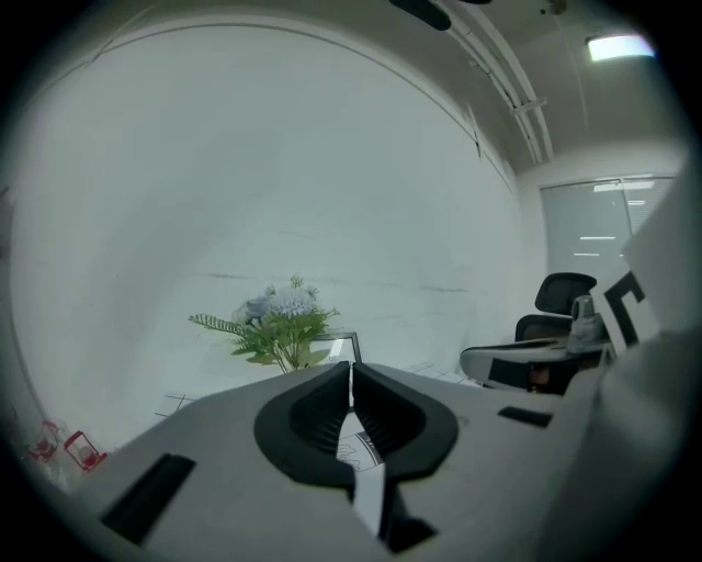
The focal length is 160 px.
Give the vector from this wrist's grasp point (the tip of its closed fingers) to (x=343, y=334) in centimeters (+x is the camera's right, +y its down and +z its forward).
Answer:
(-2.7, 9.8, 34.7)

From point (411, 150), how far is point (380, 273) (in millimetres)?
540

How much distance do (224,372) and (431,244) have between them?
796 millimetres

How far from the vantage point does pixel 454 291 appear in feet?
2.30

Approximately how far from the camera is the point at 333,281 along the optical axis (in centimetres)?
44.5

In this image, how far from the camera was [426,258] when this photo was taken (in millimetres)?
600

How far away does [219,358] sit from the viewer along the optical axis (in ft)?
1.06

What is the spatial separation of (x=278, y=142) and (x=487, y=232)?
1201 mm

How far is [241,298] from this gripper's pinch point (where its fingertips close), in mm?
353

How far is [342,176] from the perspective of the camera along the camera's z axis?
438mm

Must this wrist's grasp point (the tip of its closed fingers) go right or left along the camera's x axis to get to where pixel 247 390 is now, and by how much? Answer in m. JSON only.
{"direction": "left", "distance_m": 0.058}

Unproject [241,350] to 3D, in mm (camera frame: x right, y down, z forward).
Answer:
(-173, 111, 224)

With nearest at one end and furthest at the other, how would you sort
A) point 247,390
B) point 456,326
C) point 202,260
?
1. point 247,390
2. point 202,260
3. point 456,326

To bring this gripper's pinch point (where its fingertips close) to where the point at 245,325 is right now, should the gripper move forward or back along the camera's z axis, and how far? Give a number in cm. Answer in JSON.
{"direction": "forward", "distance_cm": 12.2}

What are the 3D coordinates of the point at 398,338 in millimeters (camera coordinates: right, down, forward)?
(171, 205, 559)

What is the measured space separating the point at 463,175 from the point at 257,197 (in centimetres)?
102.7

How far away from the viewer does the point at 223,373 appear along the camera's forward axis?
12.80 inches

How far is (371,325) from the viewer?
19.84 inches

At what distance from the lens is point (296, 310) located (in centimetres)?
25.5

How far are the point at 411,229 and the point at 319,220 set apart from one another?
334 mm

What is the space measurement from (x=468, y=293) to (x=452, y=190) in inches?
21.08

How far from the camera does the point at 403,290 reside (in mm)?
555

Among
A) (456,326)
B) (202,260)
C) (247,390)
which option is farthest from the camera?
(456,326)

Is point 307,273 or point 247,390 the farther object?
point 307,273

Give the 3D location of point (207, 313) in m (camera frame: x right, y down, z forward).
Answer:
(-0.331, 0.075, 0.312)

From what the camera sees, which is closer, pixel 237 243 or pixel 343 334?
pixel 237 243

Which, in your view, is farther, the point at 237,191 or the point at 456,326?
the point at 456,326
